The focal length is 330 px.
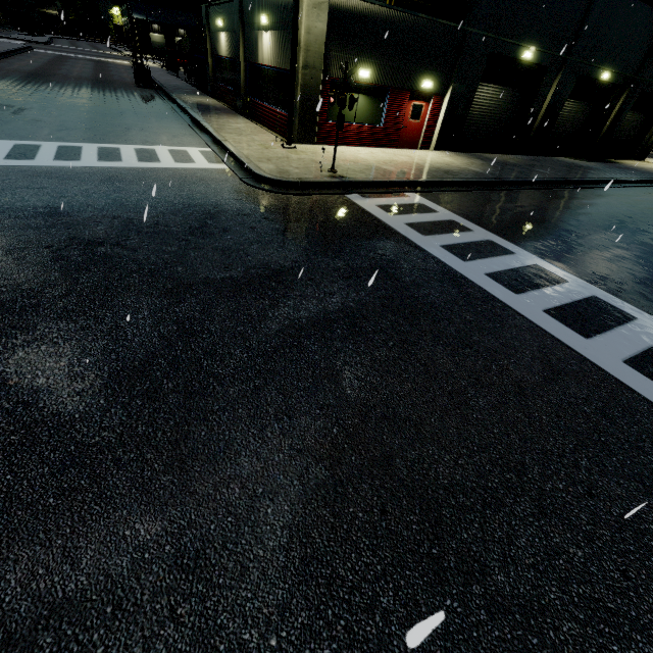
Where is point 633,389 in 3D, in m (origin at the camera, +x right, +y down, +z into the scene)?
(4.38, 0.90, 4.66)

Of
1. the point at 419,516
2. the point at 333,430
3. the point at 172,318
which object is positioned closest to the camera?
the point at 419,516

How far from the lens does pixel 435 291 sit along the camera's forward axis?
614 centimetres

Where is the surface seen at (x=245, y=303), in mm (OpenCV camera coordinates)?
(-1257, -356, 5059)

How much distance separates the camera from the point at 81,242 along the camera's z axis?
585cm

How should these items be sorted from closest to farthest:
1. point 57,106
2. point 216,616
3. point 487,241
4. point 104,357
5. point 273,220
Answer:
point 216,616
point 104,357
point 273,220
point 487,241
point 57,106

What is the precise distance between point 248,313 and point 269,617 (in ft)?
11.5

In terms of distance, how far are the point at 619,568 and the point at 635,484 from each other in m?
1.09

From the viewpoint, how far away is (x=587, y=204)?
13523mm

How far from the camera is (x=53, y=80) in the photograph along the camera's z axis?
858 inches

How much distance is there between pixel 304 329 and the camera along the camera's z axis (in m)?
4.76

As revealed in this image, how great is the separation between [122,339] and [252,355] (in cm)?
164

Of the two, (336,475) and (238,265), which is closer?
(336,475)

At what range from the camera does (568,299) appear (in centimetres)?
659

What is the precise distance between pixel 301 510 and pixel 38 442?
8.14ft

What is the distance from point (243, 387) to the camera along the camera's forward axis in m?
3.79

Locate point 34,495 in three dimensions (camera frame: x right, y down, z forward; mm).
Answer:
(-2371, 1370, 2648)

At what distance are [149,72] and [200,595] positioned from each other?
3284 cm

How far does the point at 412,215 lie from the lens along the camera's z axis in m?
9.44

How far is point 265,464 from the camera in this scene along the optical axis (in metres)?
3.10

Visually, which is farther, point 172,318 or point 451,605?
point 172,318

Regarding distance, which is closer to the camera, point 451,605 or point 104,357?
point 451,605

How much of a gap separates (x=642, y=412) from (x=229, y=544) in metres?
5.27
